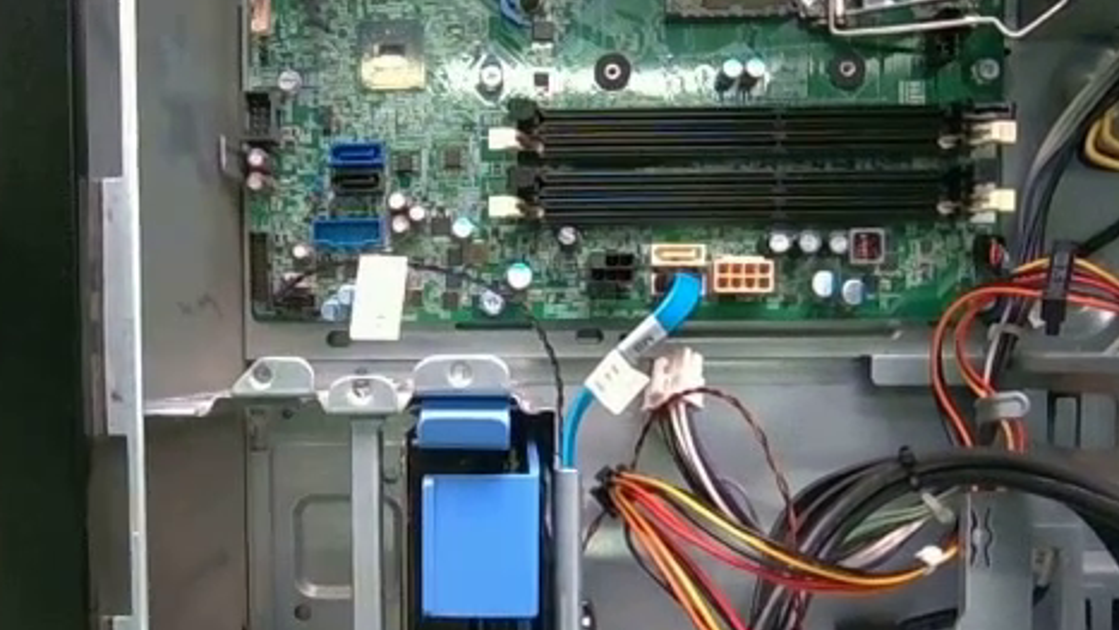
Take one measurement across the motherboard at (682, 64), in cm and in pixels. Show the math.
Real size: about 24.3 cm
Edge pixels: (245, 64), (1002, 64)
Size in the image = 1002 - 245 = 757 px
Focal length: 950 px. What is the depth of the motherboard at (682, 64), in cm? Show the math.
Distance = focal length * real size / size in the image = 950 * 24.3 / 757 = 30.5 cm
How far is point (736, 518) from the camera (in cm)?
28.8
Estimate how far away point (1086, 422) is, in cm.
26.0
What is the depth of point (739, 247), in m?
0.30
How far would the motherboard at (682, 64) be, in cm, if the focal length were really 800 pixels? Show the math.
Distance = focal length * real size / size in the image = 800 * 24.3 / 757 = 25.7 cm
